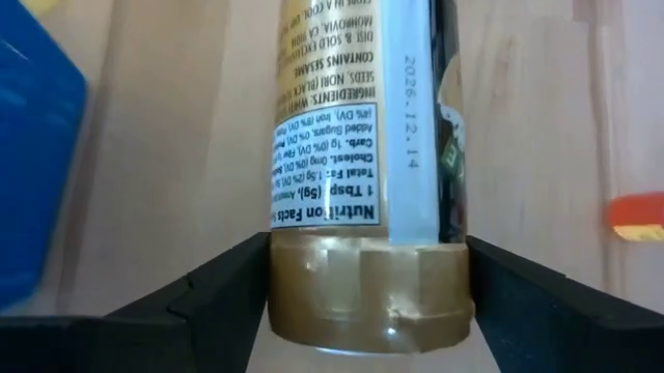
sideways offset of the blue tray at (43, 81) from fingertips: left 10.9 cm
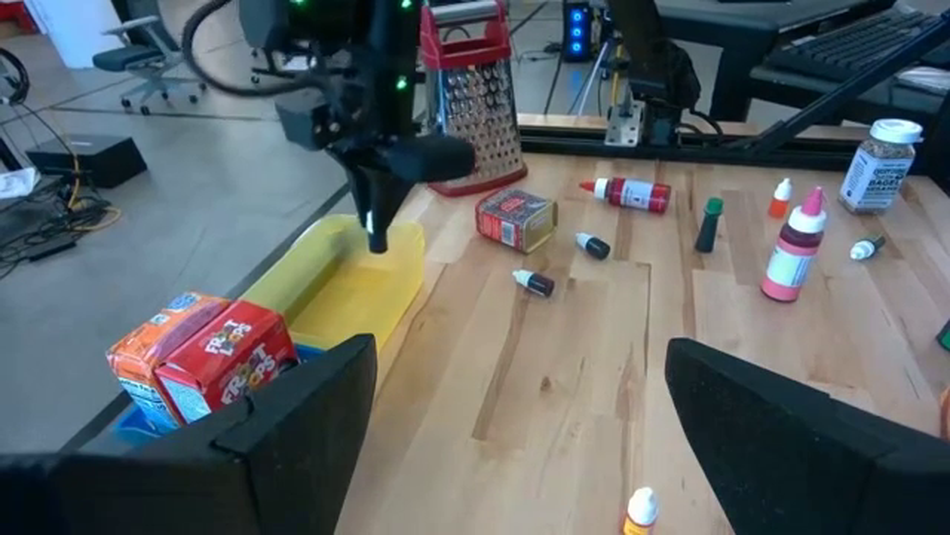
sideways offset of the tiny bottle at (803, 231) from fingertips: right 25.4 cm
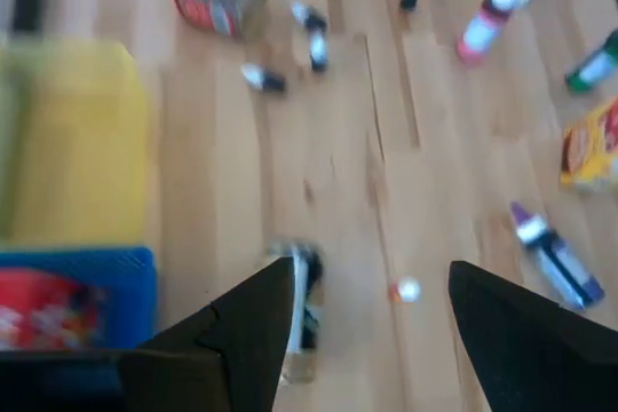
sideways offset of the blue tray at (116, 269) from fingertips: left 20.6 cm
